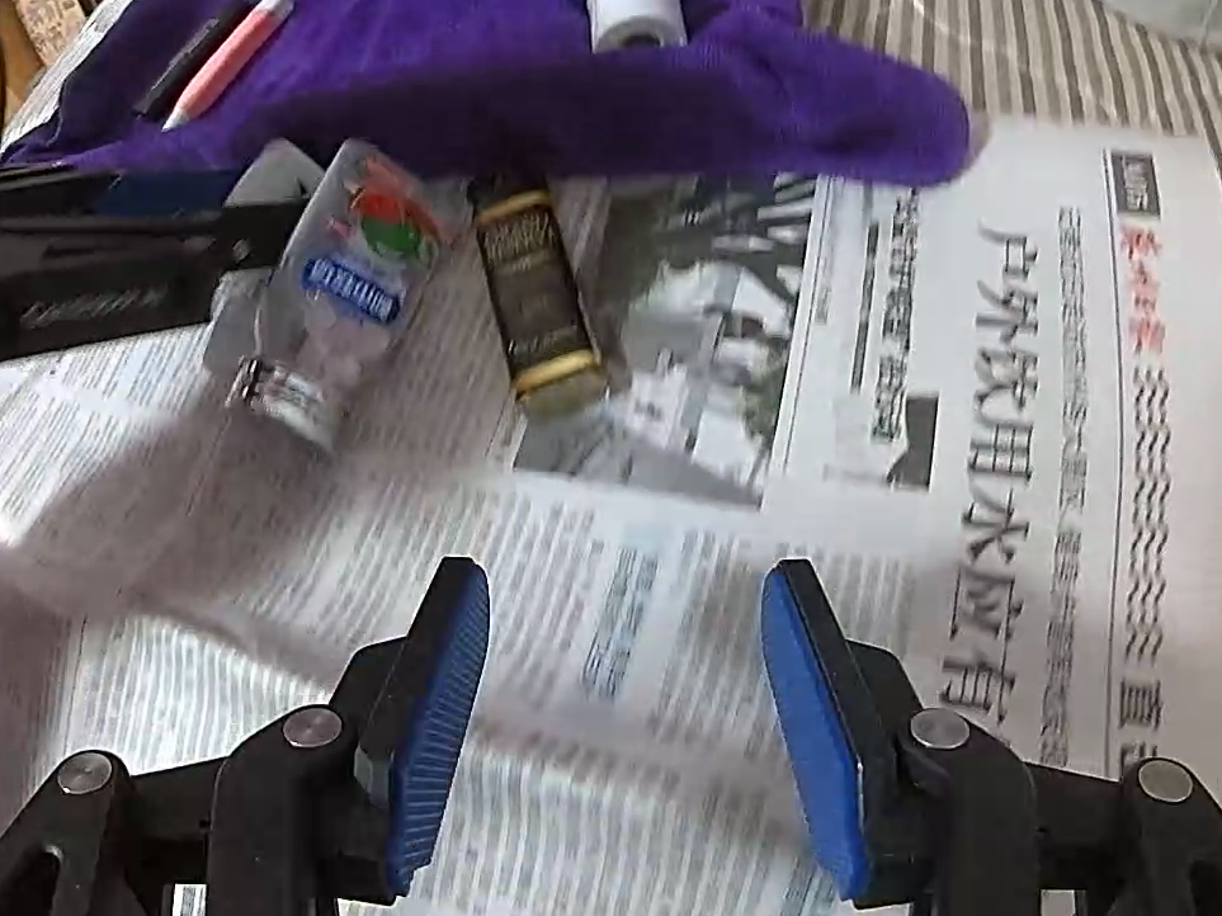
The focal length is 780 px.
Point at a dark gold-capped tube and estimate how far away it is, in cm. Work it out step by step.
Pixel: (541, 293)
Endpoints: (491, 305), (576, 280)
Apparent span = sqrt((576 - 491)^2 + (305 - 280)^2) = 89 px
Physical span ≈ 2.3 cm
Distance from the camera = focal length * physical span / apparent span = 780 * 2.3 / 89 = 20.2 cm
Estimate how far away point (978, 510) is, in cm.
15.3
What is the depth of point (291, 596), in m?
0.18
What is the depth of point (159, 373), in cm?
23.3
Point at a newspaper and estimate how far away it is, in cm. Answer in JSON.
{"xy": [991, 407], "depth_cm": 16.2}
